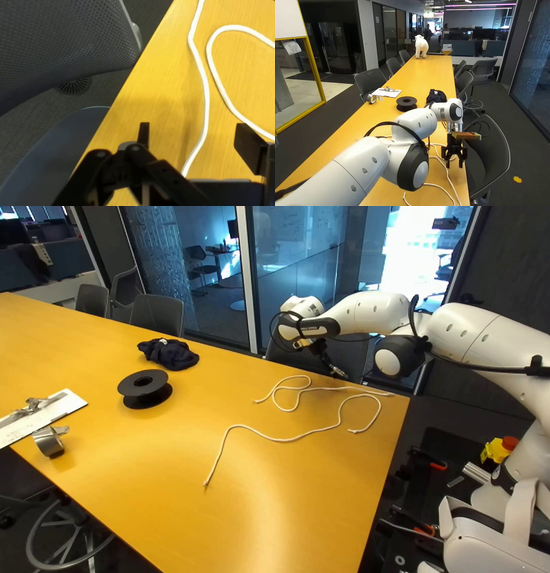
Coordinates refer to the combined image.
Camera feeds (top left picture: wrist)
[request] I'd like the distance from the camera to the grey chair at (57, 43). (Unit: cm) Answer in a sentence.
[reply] The range from the camera to the grey chair at (57, 43) is 18.7 cm.
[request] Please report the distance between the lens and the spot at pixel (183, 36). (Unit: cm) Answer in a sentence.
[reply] From the viewpoint of this photo, the spot at pixel (183, 36) is 25.8 cm away.
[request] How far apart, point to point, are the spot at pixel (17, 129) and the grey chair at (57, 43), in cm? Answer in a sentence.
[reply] The spot at pixel (17, 129) and the grey chair at (57, 43) sit about 104.3 cm from each other.
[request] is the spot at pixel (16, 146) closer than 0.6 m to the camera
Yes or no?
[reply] no
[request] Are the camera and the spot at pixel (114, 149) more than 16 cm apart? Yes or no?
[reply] yes
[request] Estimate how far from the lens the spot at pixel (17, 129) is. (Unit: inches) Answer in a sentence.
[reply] Looking through the camera, the spot at pixel (17, 129) is about 42.4 in away.
